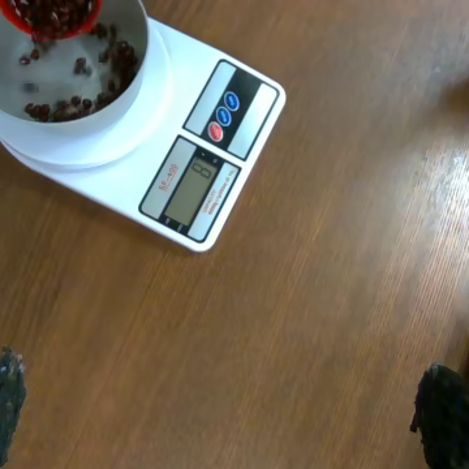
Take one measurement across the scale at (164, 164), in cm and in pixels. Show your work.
Real span: about 15.3 cm
Edge pixels: (86, 195), (170, 27)
Span in pixels = sqrt((170 - 86)^2 + (195 - 27)^2) = 188 px
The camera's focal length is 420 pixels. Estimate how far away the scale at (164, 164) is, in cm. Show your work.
Depth = focal length * real span / span in pixels = 420 * 15.3 / 188 = 34.2 cm
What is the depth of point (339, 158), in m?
0.354
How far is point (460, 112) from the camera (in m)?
0.365
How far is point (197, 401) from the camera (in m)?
0.315
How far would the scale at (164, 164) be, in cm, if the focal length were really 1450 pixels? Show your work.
Depth = focal length * real span / span in pixels = 1450 * 15.3 / 188 = 118.0 cm
